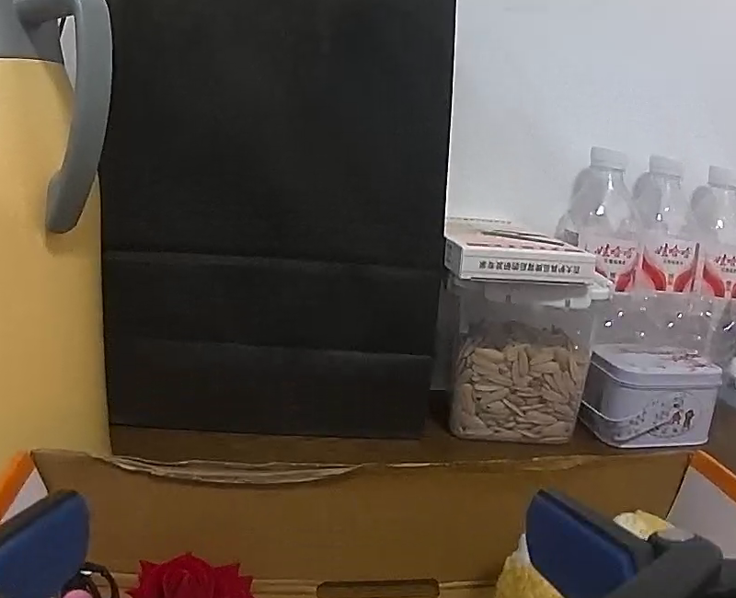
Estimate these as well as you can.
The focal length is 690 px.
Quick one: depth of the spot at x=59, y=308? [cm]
34.0 cm
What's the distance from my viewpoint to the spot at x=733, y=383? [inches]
24.2 in
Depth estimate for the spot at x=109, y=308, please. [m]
0.463 m
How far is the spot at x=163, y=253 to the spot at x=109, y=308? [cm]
5.6 cm
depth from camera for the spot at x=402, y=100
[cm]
45.2 cm
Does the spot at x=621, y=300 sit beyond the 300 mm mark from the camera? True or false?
True
